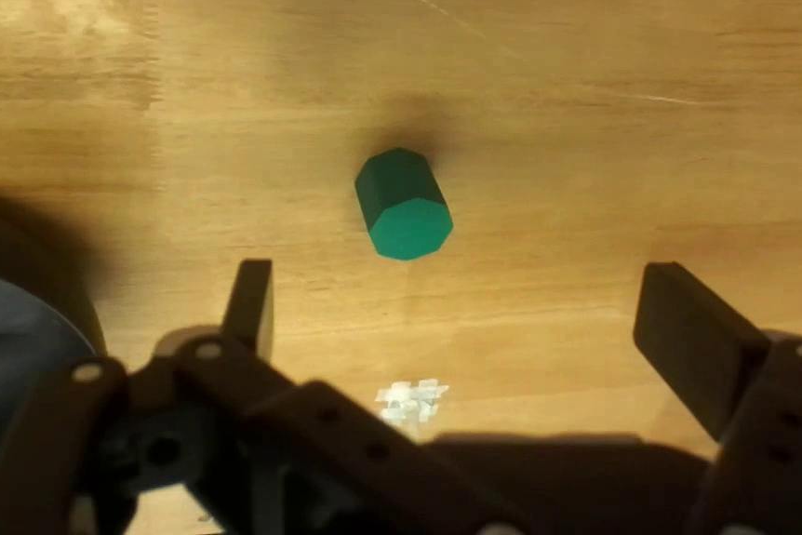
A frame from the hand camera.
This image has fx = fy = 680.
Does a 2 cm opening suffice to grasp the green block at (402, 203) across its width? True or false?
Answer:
False
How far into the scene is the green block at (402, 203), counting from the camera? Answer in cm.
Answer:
~29.9 cm
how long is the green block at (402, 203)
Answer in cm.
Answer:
~5.2 cm
